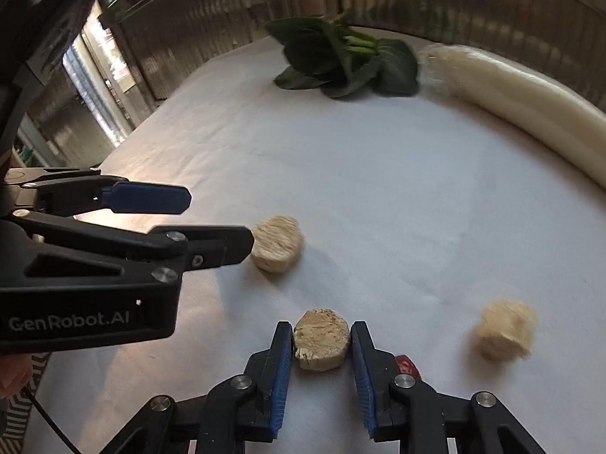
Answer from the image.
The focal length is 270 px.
### What gripper opening do I need for the beige chunk near (x=322, y=335)? (in inches)
0.9 in.

### Estimate the camera's range to the beige chunk near (x=322, y=335).
A. 2.6 in B. 4.5 in
B. 4.5 in

